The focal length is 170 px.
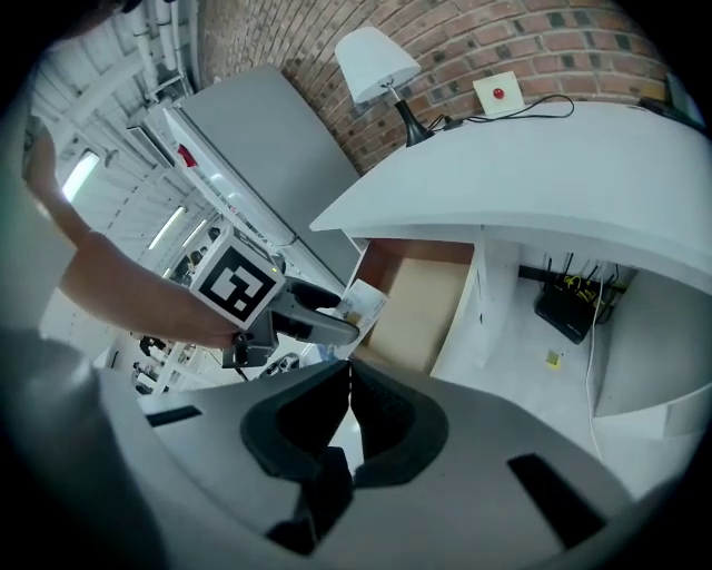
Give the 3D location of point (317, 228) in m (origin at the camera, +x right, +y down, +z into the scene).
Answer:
(-0.081, -0.114, 0.361)

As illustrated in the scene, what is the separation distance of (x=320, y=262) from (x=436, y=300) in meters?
0.589

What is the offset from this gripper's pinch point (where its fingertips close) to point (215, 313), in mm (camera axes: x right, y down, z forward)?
(-126, -21, 26)

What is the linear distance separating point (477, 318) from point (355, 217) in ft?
0.984

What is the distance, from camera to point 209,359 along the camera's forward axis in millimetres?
2364

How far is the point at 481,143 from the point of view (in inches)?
7.03

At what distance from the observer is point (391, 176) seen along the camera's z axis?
0.297 meters

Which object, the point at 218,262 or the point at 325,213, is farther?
the point at 325,213

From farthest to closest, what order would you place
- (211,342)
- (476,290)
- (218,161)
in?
(218,161), (476,290), (211,342)

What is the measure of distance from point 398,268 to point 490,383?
501 millimetres

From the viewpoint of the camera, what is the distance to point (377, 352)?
1.352 feet

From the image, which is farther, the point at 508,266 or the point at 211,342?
the point at 508,266

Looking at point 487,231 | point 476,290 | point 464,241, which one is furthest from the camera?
point 476,290

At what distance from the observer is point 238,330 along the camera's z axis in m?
0.150

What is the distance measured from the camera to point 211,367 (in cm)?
219.7

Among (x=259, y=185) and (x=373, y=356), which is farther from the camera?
(x=259, y=185)

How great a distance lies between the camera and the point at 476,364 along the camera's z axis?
16.36 inches

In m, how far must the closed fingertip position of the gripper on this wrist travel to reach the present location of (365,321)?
0.110

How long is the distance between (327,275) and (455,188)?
746 mm

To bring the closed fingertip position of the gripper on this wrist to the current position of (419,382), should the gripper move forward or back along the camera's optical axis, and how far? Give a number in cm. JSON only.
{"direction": "back", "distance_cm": 3.9}

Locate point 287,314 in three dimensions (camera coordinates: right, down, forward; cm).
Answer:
(-6.7, 3.5, 16.1)

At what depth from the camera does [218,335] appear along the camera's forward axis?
14.6 centimetres

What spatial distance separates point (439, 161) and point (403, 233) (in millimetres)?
131

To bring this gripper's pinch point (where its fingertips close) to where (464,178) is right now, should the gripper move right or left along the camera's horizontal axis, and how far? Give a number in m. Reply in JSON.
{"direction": "right", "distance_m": 0.125}

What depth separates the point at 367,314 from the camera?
0.711 ft

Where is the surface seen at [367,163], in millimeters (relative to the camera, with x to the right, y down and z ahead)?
(75, -636, 807)

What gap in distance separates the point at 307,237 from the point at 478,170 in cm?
69.9
